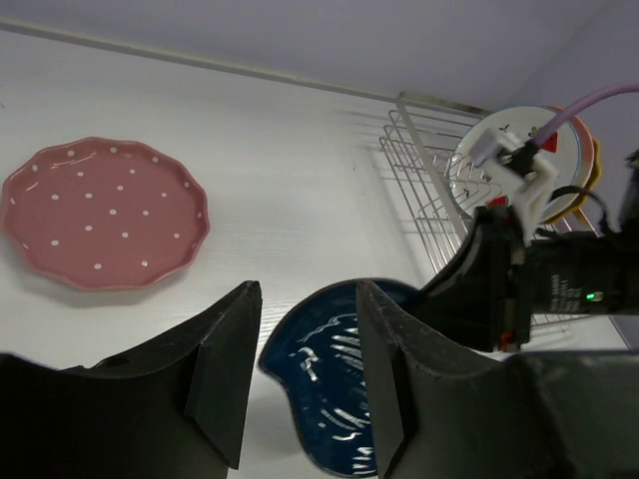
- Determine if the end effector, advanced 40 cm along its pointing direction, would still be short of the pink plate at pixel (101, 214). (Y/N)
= N.
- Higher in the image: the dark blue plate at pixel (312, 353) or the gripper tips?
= The gripper tips.
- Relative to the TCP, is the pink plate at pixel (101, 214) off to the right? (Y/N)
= N.
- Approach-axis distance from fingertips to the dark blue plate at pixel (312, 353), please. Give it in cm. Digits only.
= 3.5
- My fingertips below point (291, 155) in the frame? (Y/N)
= Y.
